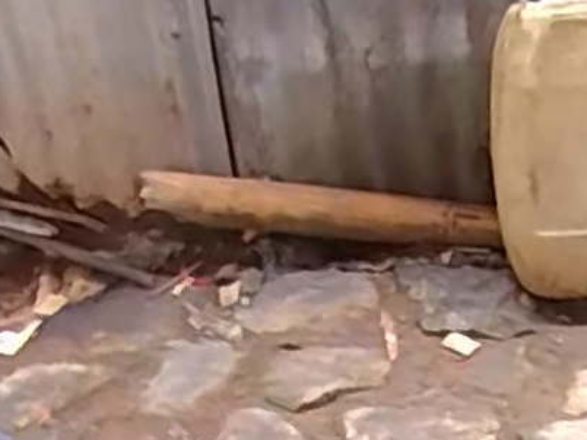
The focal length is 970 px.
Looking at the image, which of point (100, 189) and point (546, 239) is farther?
point (100, 189)

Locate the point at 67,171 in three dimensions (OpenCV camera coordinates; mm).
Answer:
(-360, -80, 1624)

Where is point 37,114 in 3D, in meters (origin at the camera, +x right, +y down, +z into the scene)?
(-0.402, -0.168, 1.596)

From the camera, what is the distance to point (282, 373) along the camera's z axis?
1.264 m

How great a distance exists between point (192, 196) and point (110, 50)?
0.262 m

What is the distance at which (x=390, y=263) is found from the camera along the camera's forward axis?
144.6 cm

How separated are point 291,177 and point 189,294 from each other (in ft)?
0.793

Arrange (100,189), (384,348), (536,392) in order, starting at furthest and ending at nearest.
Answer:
(100,189) → (384,348) → (536,392)

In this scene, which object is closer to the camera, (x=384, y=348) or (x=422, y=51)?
(x=384, y=348)

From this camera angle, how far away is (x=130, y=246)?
1.561 metres

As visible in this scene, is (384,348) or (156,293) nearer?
(384,348)

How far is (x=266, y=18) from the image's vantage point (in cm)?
144.6

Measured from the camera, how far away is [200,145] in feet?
5.048

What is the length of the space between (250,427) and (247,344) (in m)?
0.185

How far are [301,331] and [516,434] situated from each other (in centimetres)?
35.8

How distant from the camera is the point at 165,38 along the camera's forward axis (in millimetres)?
1468

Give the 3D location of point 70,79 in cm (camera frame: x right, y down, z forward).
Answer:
(-34.3, -21.9, 155.2)

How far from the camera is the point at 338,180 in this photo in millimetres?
1529

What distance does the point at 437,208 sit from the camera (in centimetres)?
148.2

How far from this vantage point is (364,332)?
131.6 centimetres

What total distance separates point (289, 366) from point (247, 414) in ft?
0.359

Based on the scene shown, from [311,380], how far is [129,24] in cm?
60.5

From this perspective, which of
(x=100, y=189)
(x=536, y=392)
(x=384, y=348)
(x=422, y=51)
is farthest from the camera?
(x=100, y=189)
